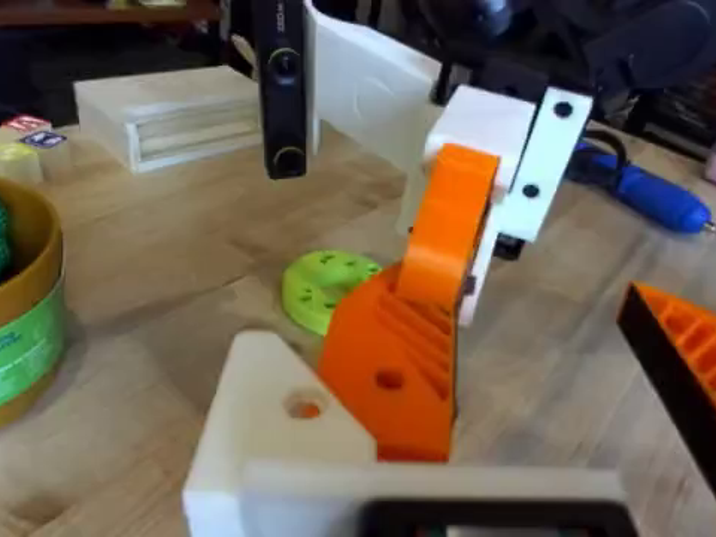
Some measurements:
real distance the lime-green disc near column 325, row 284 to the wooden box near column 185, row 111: 27 centimetres
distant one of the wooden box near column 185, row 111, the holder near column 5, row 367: the wooden box
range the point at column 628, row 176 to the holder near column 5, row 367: 65 centimetres
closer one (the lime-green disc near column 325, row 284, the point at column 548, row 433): the point at column 548, row 433
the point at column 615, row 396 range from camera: 40 centimetres
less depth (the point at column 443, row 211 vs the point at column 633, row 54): the point at column 443, row 211
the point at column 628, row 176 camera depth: 65 centimetres
